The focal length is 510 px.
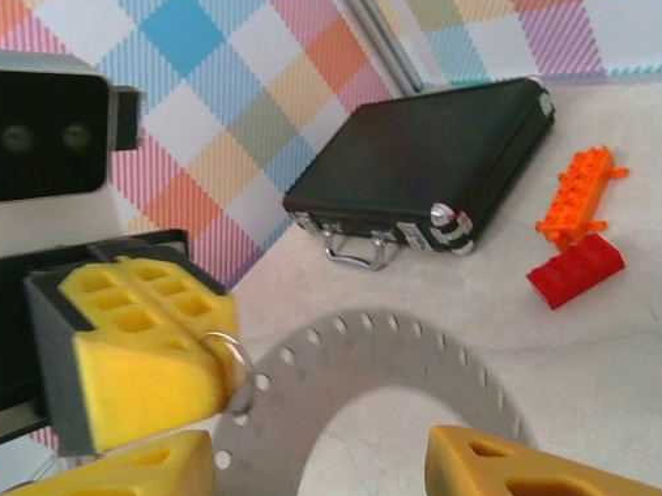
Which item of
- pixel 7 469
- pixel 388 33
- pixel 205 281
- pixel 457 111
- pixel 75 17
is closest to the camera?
pixel 205 281

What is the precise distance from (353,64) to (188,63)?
273mm

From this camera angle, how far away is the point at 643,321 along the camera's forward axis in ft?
1.205

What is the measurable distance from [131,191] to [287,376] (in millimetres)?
649

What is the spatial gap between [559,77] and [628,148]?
21.6cm

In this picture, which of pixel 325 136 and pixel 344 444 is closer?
pixel 344 444

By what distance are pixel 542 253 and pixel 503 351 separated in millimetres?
104

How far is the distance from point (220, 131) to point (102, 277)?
0.637 metres

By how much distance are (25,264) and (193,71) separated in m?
0.621

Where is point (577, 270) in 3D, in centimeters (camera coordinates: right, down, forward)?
(19.1, 1.8, 40.5)

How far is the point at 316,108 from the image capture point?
83.2 centimetres

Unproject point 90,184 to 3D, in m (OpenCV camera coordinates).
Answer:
(-0.083, -0.022, 0.174)

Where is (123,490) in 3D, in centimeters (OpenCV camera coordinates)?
(-2.9, 3.4, 6.9)

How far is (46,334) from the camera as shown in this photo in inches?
5.60

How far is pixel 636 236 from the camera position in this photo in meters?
0.419

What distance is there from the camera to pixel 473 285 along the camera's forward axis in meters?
0.484

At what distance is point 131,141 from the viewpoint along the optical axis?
184mm

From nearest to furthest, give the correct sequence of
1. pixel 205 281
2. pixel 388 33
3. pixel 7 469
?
1. pixel 205 281
2. pixel 7 469
3. pixel 388 33

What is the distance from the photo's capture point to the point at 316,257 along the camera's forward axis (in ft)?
2.224

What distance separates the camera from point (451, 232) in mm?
490

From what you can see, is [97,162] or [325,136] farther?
[325,136]

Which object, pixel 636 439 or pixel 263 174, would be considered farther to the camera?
pixel 263 174

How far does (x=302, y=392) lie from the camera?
0.422ft
